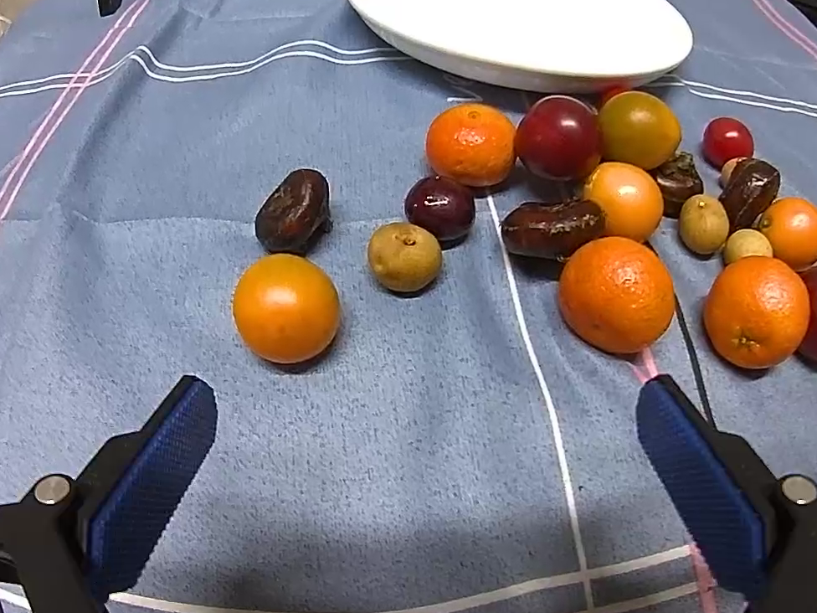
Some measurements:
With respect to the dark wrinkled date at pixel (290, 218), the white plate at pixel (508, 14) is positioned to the right in the frame.
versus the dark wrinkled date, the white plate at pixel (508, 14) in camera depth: farther
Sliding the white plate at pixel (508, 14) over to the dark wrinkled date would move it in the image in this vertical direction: down.
